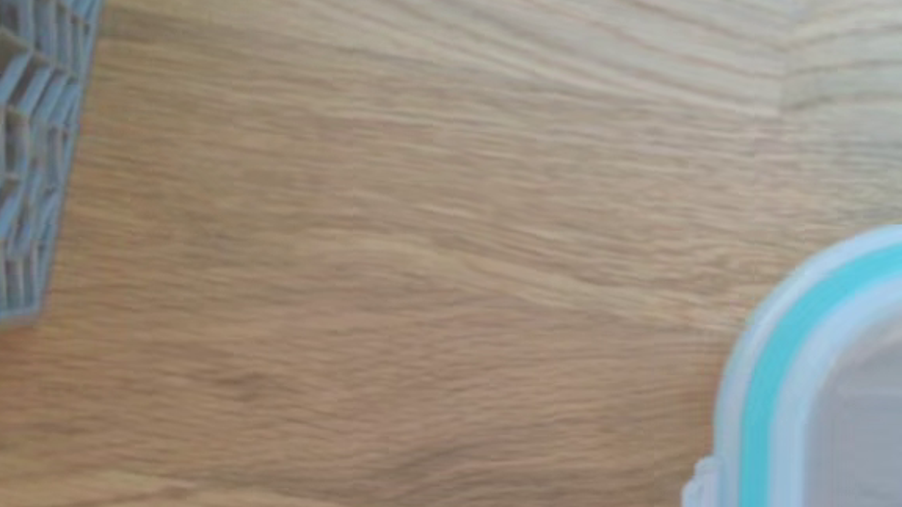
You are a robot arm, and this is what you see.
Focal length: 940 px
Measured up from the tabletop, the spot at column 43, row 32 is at 2.7 centimetres.
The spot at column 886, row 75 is 0.0 centimetres above the tabletop.
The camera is 21.2 centimetres above the tabletop.
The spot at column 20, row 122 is 3.2 centimetres above the tabletop.
